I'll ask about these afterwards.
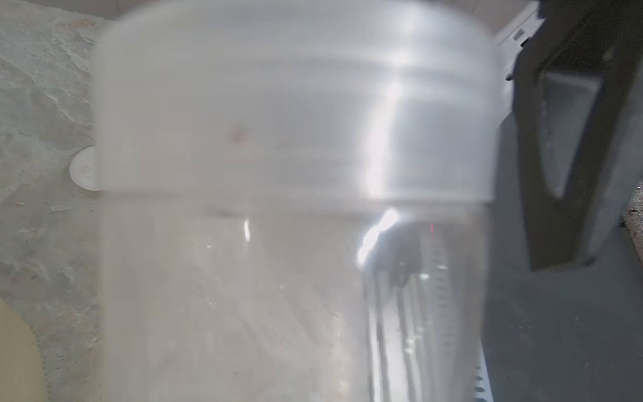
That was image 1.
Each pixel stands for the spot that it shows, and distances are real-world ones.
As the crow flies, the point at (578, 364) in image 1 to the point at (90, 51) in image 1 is 745mm.
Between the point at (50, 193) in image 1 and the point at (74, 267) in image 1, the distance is 95mm.
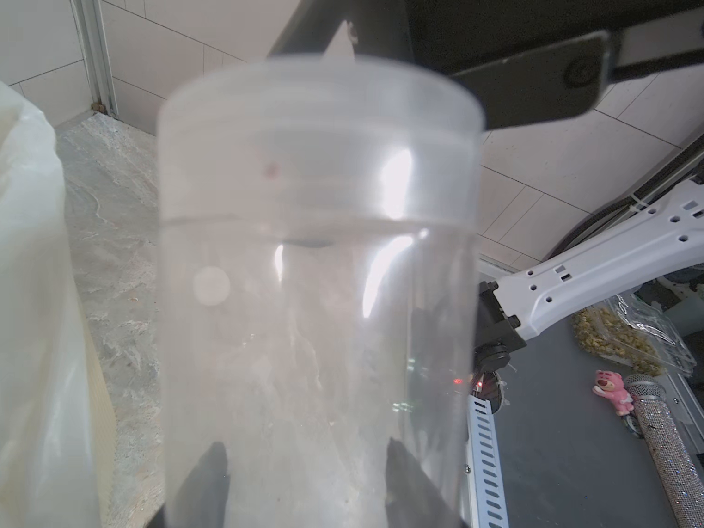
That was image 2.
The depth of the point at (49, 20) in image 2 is 458mm.
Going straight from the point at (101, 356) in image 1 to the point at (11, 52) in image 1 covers 427mm.
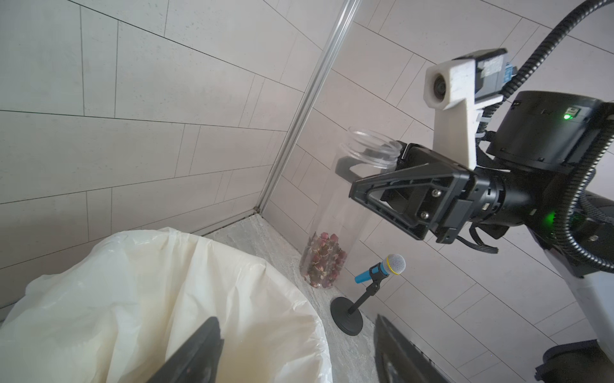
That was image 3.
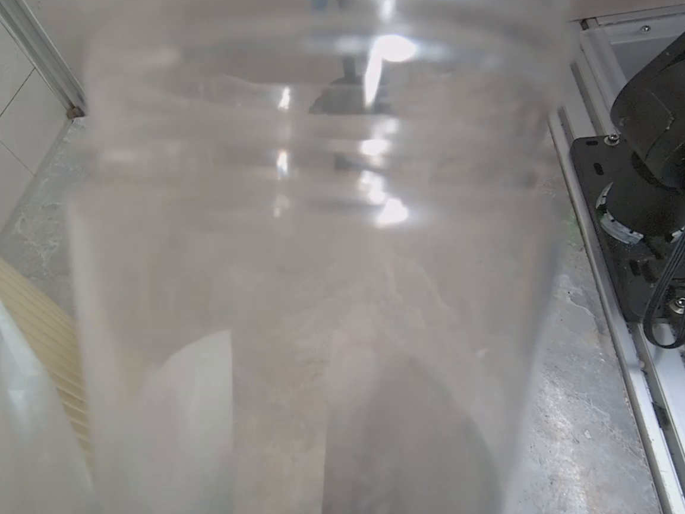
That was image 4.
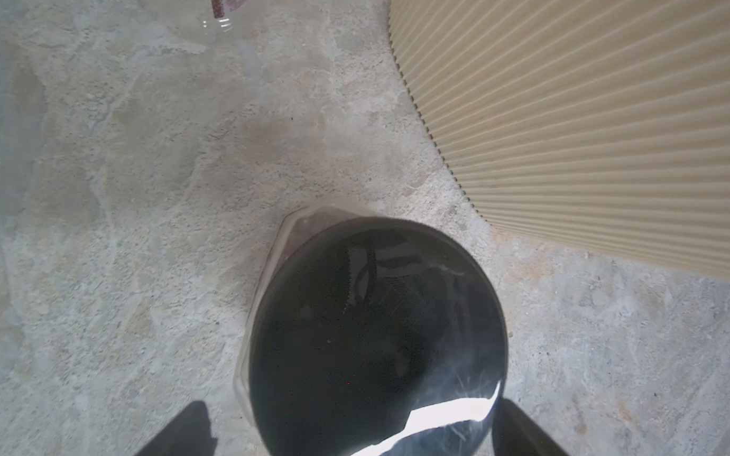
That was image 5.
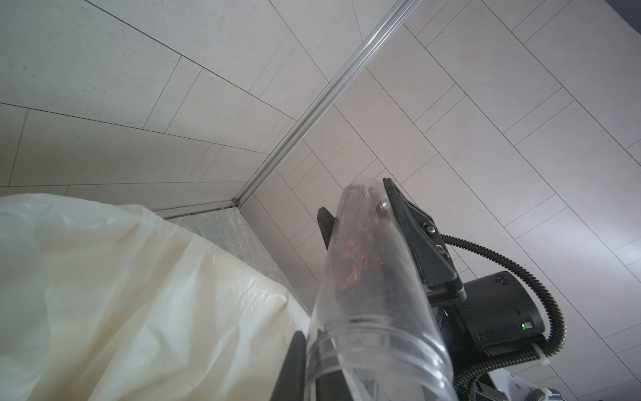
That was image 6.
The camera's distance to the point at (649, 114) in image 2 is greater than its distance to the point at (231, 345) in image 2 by 495mm.
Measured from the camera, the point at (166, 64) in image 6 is 304mm away.
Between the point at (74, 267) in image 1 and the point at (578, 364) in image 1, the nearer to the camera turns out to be the point at (74, 267) in image 1.
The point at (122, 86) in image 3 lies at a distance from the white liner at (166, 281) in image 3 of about 282mm.
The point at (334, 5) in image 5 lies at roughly 210mm from the camera.
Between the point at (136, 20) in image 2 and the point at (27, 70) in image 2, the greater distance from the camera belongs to the point at (136, 20) in image 2.
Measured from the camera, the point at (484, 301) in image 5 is 109mm away.
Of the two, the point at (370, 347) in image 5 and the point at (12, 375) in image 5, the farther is the point at (12, 375) in image 5.
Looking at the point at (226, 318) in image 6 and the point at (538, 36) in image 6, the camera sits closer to the point at (226, 318) in image 6.
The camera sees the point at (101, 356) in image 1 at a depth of 295mm.
